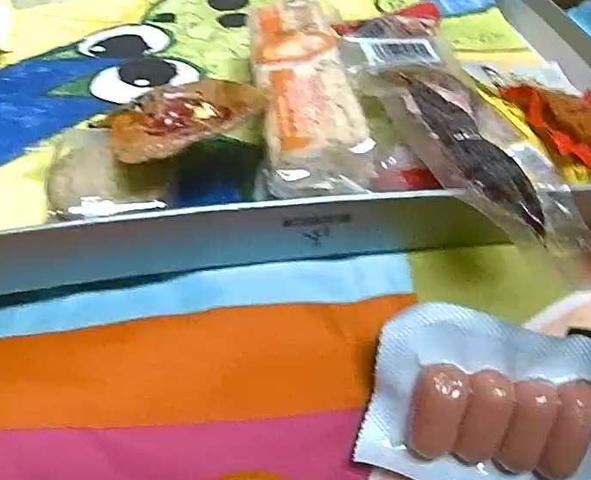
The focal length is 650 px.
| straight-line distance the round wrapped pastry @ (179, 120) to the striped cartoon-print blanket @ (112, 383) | 10.4 centimetres |
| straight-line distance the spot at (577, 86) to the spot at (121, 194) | 26.1 centimetres |
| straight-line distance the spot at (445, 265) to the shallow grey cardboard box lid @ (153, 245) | 11.2 centimetres |
